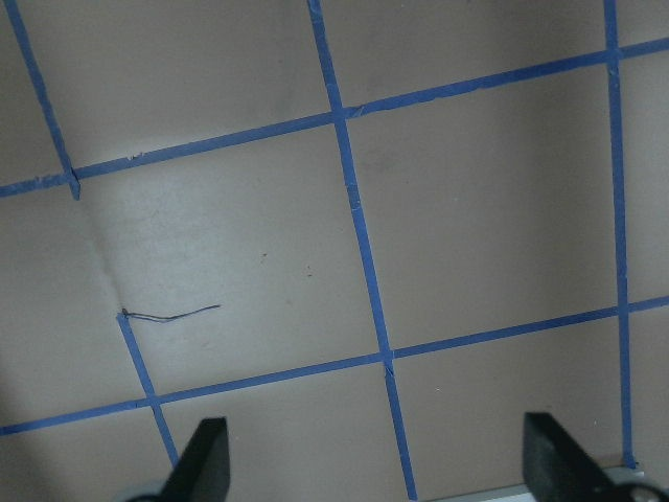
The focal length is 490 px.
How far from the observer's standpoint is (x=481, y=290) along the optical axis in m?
0.477

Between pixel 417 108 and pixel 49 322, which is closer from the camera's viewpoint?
pixel 417 108

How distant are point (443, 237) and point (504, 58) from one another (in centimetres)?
16.4

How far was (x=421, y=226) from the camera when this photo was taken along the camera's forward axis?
0.457 m

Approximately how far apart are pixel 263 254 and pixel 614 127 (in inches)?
13.29

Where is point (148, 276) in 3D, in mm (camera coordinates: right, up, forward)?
(-181, -25, 469)

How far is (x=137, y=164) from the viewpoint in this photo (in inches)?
17.21

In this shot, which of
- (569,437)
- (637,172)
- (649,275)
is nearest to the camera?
(569,437)

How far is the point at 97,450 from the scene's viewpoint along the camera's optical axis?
0.528m

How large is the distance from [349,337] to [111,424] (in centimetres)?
27.3

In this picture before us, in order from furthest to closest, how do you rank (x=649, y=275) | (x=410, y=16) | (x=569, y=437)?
(x=649, y=275), (x=410, y=16), (x=569, y=437)

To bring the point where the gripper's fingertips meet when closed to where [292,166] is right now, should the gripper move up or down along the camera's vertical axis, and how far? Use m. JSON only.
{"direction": "up", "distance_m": 0.134}

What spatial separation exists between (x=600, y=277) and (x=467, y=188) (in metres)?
0.163

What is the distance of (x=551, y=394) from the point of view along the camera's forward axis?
514 mm

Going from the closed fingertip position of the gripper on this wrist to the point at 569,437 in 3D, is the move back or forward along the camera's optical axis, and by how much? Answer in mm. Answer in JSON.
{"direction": "back", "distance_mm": 33}

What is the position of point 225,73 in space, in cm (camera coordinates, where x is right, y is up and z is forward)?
(-9.5, 15.1, 41.5)

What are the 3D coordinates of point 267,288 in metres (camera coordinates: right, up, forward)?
(-0.068, -0.036, 0.474)

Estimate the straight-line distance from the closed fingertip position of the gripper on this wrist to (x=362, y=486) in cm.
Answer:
43.9

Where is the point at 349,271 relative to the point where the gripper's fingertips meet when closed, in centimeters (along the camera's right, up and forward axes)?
(0.1, 3.8, 30.9)

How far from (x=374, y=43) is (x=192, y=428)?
0.424m

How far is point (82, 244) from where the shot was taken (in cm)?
45.9

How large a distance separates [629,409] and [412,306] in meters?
0.269

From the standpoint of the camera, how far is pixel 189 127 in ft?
1.404

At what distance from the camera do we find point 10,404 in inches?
20.09

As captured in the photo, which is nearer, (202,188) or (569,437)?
(569,437)

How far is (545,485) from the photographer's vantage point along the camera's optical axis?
13.0 centimetres

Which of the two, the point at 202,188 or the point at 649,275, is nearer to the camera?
the point at 202,188
